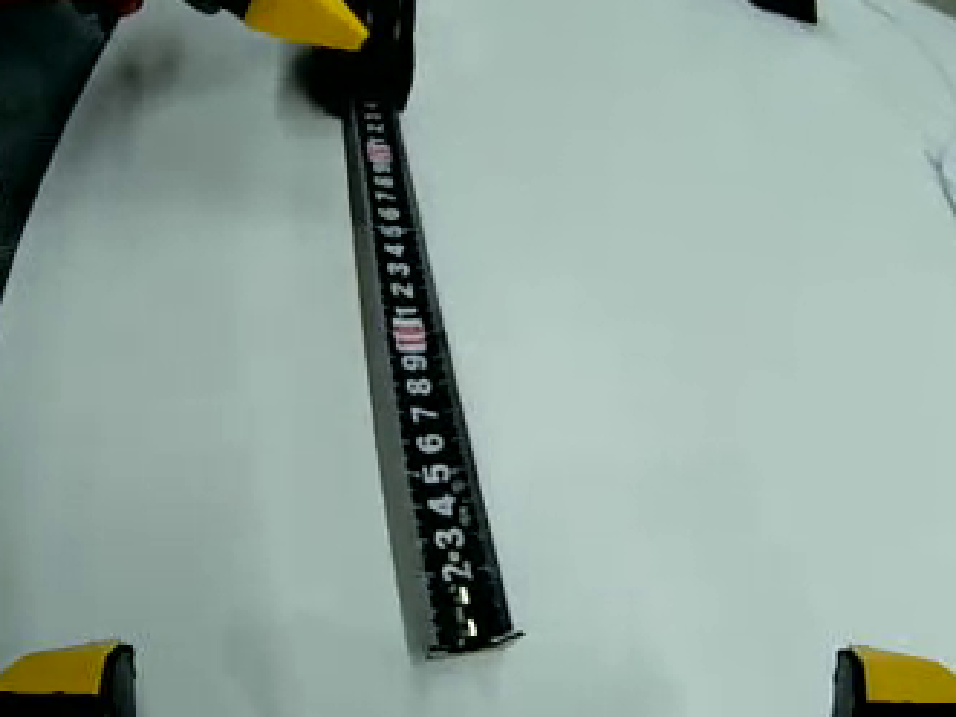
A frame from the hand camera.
the tape measure width, estimated - 1 in.
